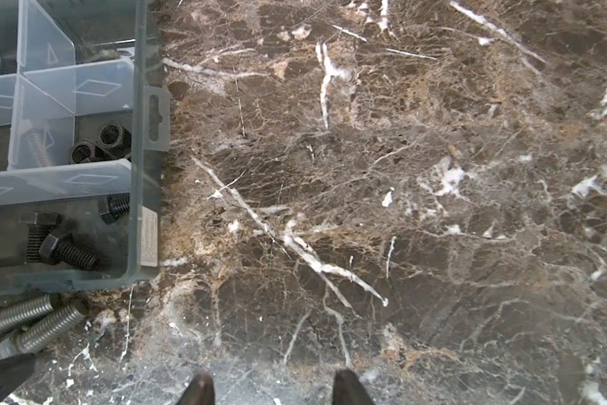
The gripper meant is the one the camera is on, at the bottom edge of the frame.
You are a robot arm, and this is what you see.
Q: whats the distance to the bolt at (25,343) from the gripper fingers
A rough figure will do.
A: 21 cm
